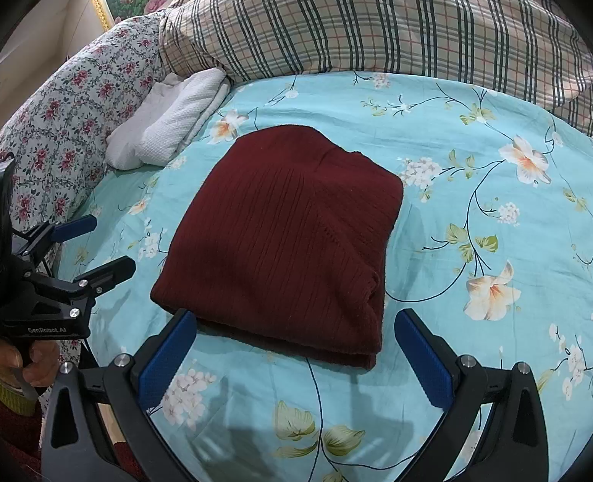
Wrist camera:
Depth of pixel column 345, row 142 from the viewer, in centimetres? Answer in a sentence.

The z-distance from the camera to pixel column 345, row 142 is 33.3 cm.

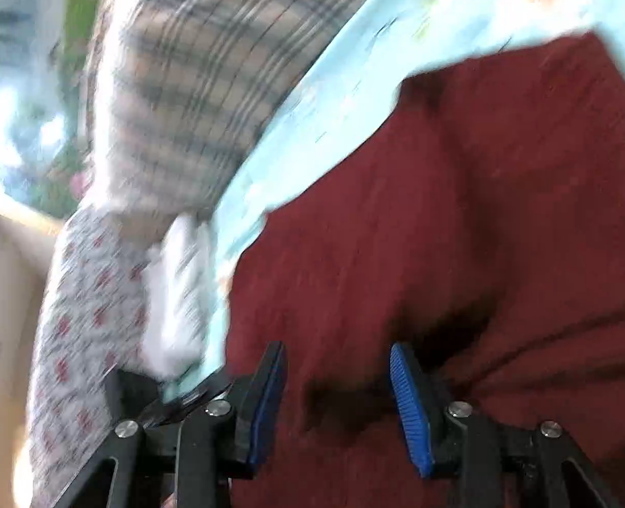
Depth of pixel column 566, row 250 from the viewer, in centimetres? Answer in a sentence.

The z-distance from the camera to pixel column 566, row 250 is 10.5 cm.

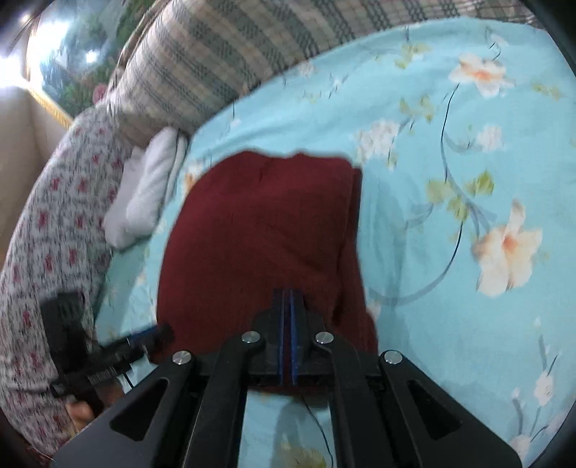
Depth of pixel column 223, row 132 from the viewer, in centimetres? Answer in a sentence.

The z-distance from the camera to pixel column 223, row 132 is 43.9 cm.

